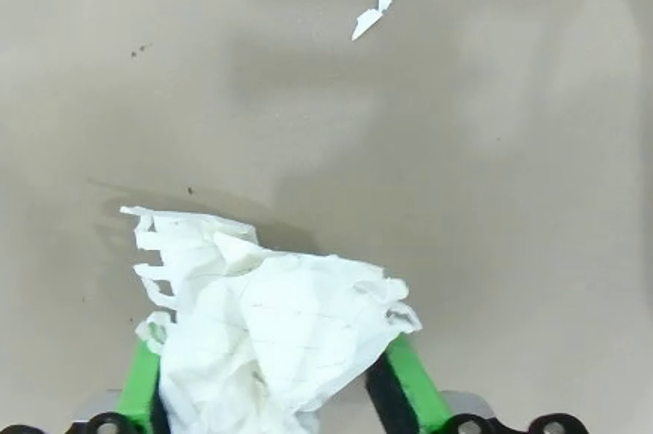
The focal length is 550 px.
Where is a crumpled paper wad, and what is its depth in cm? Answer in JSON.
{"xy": [268, 353], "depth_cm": 11.7}
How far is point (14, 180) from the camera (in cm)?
13.7
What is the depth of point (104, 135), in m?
0.132
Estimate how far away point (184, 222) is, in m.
0.132
